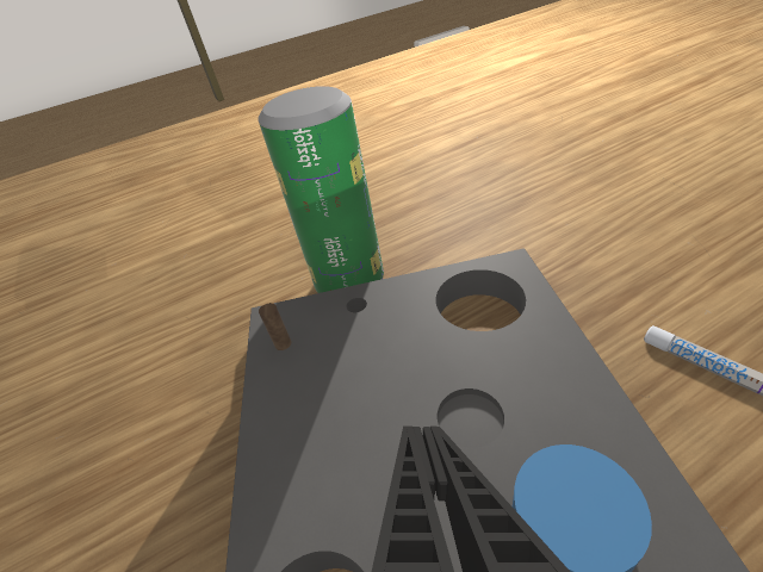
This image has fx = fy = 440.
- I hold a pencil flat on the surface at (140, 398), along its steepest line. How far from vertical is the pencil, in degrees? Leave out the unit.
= 90
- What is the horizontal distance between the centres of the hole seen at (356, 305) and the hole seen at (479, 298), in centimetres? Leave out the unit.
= 7.6
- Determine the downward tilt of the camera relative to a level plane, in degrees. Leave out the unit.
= 41
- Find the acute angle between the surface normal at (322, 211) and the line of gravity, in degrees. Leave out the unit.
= 90
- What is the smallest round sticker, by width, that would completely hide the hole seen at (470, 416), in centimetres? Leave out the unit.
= 3.1
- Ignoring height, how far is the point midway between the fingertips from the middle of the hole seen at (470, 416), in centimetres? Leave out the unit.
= 4.8
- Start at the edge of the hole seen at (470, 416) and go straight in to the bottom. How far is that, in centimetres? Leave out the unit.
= 0.5
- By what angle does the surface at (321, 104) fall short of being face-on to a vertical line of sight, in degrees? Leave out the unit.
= 2
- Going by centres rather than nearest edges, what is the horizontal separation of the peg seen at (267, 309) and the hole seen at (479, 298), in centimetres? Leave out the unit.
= 12.2
